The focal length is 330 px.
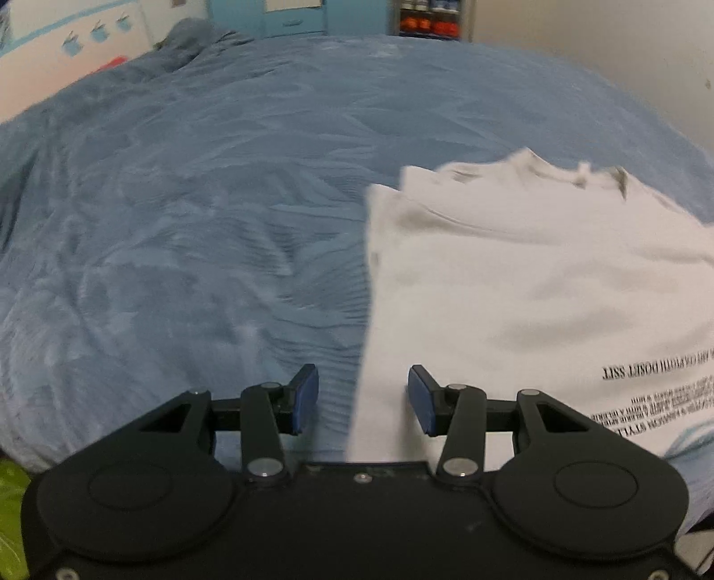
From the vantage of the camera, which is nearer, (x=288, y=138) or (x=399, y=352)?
(x=399, y=352)

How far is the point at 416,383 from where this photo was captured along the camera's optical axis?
128 mm

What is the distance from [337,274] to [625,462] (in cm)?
20.7

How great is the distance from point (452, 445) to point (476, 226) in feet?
0.644

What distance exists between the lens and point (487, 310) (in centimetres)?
19.0

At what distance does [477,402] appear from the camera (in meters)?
0.091

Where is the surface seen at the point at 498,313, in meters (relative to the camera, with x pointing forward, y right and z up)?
(0.187, 0.080, -0.012)

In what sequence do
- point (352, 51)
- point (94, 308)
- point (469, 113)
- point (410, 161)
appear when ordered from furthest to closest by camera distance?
point (352, 51), point (469, 113), point (410, 161), point (94, 308)

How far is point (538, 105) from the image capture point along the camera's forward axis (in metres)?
0.480

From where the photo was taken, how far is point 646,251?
215 millimetres

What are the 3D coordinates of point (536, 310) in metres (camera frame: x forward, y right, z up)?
(0.187, 0.107, -0.011)

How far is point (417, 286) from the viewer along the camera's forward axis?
205mm

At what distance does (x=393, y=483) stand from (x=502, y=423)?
0.174ft

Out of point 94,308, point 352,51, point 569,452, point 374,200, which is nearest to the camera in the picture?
point 569,452

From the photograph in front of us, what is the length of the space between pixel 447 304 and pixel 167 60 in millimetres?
1123

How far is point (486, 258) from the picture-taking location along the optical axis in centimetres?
21.7

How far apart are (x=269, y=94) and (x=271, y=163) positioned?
28.3 cm

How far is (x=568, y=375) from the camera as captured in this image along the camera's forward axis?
0.161 meters

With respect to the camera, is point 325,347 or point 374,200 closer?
point 325,347

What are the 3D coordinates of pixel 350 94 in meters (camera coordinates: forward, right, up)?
(0.494, -0.024, 0.339)

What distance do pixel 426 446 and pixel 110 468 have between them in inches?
5.07

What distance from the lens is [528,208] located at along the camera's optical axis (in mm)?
252
